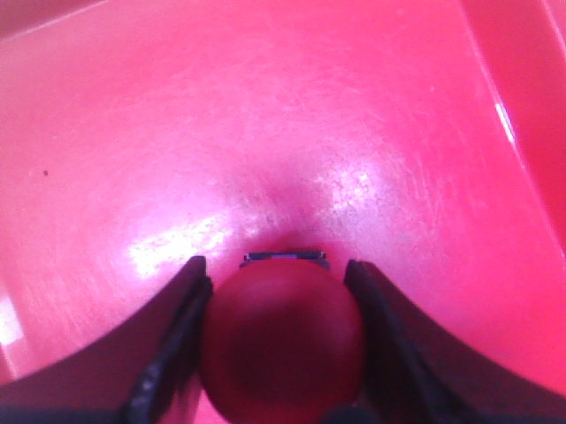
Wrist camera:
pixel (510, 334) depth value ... 0.166 m.
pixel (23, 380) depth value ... 0.063 m.
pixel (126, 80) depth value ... 0.173 m.
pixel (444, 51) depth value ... 0.172 m.
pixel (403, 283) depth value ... 0.168 m.
